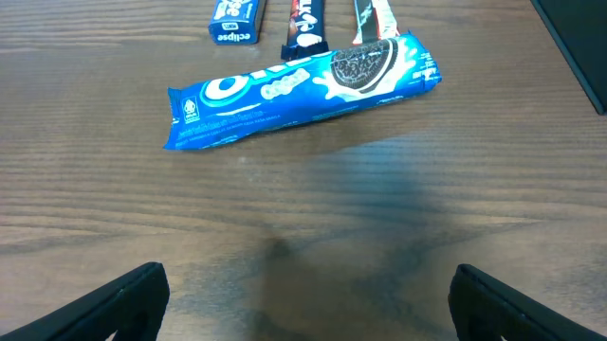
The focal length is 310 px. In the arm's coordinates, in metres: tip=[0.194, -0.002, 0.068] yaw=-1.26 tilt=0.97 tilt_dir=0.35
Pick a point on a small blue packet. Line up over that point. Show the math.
Small blue packet: at (327, 84)
Spot straight below the gripper: (312, 307)
Error right in the picture ≈ 0.013 m
Error up in the picture ≈ 0.124 m
Picture right, in the arm's axes = (cos(yaw), sin(yaw)) = (cos(-1.26), sin(-1.26)) = (0.306, -0.952)
Picture up, in the arm's axes = (-sin(yaw), cos(yaw)) = (0.952, 0.306)
Move = error right * picture right + error up * picture up = 0.013 * (0.306, -0.952) + 0.124 * (0.952, 0.306) = (0.122, 0.026) m
New position = tip + move = (0.194, -0.002) + (0.122, 0.026) = (0.316, 0.024) m
Length of the move = sqrt(0.122^2 + 0.026^2) = 0.125 m
Lined up already (within 0.02 m)? 0.125 >= 0.02, so no
